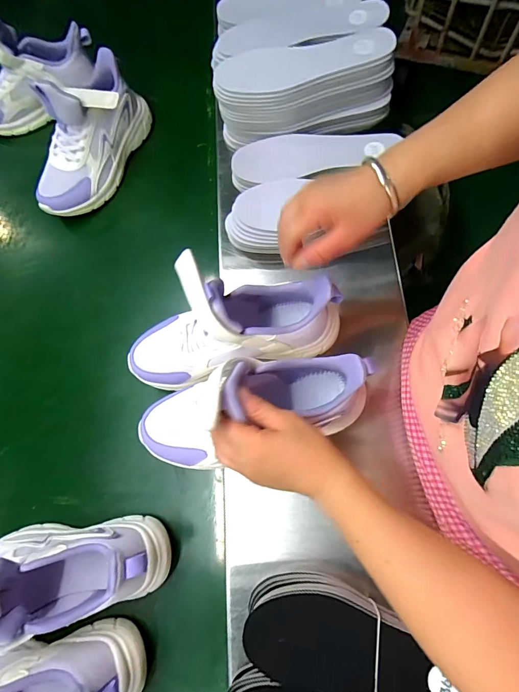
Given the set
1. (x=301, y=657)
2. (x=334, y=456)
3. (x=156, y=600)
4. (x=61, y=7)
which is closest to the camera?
(x=334, y=456)

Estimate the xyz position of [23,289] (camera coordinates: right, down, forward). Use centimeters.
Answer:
(-37.2, -9.0, 57.6)

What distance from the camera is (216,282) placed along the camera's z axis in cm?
35.5

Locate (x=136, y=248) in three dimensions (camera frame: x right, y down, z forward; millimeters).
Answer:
(-199, -157, 590)

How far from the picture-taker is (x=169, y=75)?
1.203m

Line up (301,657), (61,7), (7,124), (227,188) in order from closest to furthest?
(301,657), (227,188), (7,124), (61,7)

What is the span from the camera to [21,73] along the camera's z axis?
1.941 ft

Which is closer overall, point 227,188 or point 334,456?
point 334,456

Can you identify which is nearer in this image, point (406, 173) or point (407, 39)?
point (406, 173)

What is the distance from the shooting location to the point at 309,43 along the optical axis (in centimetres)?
51.0

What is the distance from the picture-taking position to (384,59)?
47.2cm

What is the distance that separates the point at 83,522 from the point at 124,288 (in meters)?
0.328

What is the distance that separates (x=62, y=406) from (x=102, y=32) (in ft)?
3.823

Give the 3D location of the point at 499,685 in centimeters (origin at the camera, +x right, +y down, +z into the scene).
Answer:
(13.8, 19.4, 20.9)

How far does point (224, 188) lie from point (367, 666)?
0.579 metres

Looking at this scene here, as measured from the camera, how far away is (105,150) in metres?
0.568

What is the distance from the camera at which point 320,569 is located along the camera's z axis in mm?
391

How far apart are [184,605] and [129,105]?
0.706 metres

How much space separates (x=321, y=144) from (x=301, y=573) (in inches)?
20.72

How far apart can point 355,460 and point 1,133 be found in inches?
33.12

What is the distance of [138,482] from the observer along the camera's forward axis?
456 mm

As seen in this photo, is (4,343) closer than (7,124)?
Yes

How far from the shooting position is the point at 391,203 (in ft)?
0.989
